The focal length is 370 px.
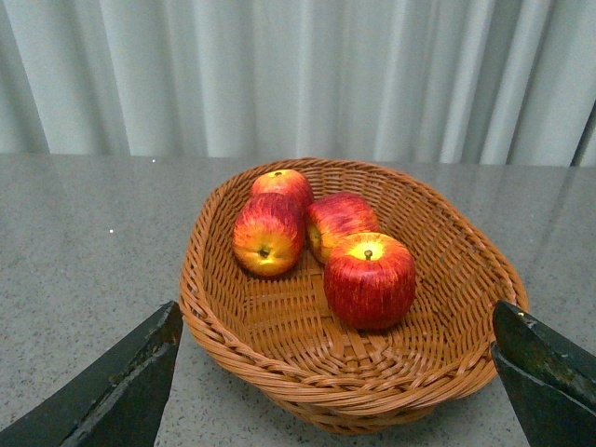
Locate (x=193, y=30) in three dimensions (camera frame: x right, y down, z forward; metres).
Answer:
(-0.163, -0.312, 0.578)

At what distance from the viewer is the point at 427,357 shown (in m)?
0.257

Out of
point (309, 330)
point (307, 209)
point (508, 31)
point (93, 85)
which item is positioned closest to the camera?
point (309, 330)

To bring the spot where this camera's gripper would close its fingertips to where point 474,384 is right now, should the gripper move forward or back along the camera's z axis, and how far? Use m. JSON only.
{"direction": "forward", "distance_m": 0.080}

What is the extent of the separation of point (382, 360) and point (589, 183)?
55.2 cm

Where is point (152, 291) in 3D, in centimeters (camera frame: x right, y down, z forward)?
(-13.3, 5.7, 34.0)

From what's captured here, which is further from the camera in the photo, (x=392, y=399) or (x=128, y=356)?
(x=392, y=399)

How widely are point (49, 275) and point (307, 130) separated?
442 millimetres

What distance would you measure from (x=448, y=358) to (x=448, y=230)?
0.125m

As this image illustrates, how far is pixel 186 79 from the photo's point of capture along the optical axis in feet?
2.065

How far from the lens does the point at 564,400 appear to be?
0.244ft

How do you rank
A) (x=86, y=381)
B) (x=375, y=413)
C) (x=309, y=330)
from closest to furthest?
1. (x=86, y=381)
2. (x=375, y=413)
3. (x=309, y=330)

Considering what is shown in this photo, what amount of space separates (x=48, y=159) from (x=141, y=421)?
71.9 cm

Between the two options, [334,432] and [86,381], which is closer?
[86,381]

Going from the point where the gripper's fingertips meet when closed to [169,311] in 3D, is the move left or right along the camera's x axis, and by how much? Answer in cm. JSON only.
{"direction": "left", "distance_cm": 4.0}

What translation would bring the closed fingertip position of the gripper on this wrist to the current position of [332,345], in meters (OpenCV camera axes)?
(0.017, 0.063, 0.167)

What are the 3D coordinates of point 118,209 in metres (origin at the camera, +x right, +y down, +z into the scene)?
(-0.231, -0.025, 0.478)

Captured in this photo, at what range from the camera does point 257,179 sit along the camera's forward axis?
41.3cm

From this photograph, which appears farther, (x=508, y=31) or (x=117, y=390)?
(x=508, y=31)

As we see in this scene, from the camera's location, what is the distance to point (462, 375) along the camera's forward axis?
18.4 centimetres

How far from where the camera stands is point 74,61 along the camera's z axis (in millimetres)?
612

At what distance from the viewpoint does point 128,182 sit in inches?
22.04

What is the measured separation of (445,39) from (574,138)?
0.288m

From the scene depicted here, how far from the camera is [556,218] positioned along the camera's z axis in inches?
19.05

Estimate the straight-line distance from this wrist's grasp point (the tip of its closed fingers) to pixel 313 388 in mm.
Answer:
90

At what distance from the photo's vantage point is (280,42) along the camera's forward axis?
0.597m

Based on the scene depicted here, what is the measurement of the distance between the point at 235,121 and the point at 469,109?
0.401m
